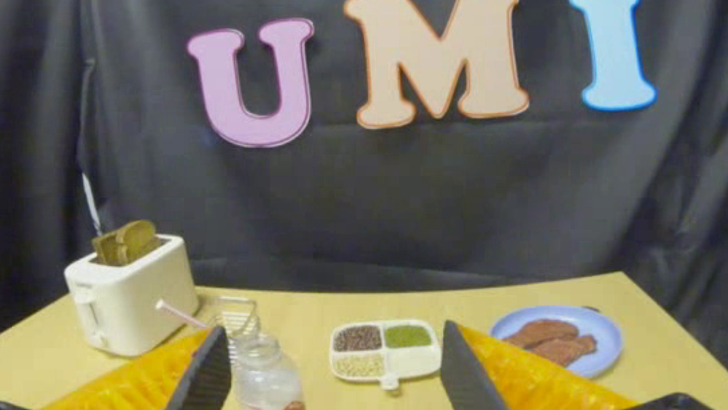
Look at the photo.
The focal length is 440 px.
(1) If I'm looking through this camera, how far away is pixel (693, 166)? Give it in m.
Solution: 0.717 metres
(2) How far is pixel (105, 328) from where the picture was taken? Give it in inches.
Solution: 22.0 inches
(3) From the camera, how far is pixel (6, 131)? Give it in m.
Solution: 0.802 metres
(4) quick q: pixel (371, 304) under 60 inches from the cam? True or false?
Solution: true
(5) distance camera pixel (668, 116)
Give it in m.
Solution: 0.715 metres
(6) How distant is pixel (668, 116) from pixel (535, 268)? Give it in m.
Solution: 0.456 metres
